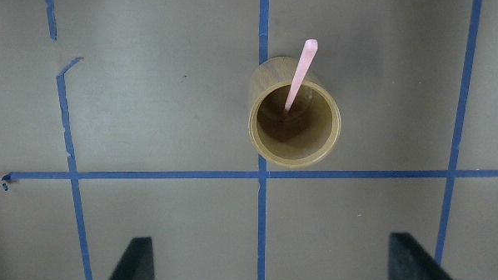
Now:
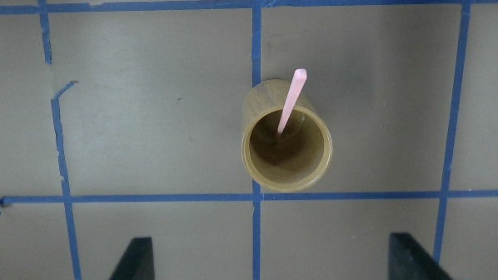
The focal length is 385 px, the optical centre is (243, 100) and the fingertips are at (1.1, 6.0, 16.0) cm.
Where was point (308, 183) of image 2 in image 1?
[315, 159]
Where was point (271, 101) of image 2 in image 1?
[279, 76]
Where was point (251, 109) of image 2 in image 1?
[259, 85]
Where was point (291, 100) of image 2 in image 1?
[299, 74]
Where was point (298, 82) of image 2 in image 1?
[309, 53]
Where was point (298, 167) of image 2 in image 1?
[305, 144]
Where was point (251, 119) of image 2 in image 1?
[258, 95]
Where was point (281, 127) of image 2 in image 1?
[288, 104]
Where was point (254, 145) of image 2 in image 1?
[261, 122]
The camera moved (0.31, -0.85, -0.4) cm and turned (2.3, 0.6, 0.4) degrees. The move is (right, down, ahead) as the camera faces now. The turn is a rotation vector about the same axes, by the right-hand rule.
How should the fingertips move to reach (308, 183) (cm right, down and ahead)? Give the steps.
Same point in image 1: (315, 159)
Lens distortion: small
Without the rotation = (315, 159) rotated by (-2.3, -0.6, -0.4) degrees = (312, 174)
Parallax in y = 174 - 183 = -9 px, too small to triangulate
Depth by eye: about 35.5 cm
Right of the camera = (x - centre x) * depth / focal length = (308 - 243) * 35.5 / 385 = 6.0 cm
Down from the camera = (y - centre y) * depth / focal length = (183 - 100) * 35.5 / 385 = 7.7 cm
From the fingertips = (right, down, depth) - fingertips = (6.0, 7.7, 35.5) - (1.1, 6.0, 16.0) = (4.9, 1.7, 19.5) cm
Between the fingers? no
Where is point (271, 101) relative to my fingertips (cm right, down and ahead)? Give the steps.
Same point in image 1: (279, 76)
Lens distortion: small, but the point shifts too little to triangulate reliably
Depth by eye: about 36.1 cm
Right of the camera = (x - centre x) * depth / focal length = (271 - 243) * 36.1 / 385 = 2.6 cm
Down from the camera = (y - centre y) * depth / focal length = (101 - 100) * 36.1 / 385 = 0.1 cm
From the fingertips = (right, down, depth) - fingertips = (2.6, 0.1, 36.1) - (1.1, 6.0, 16.0) = (1.5, -5.9, 20.1) cm
Between the fingers? no
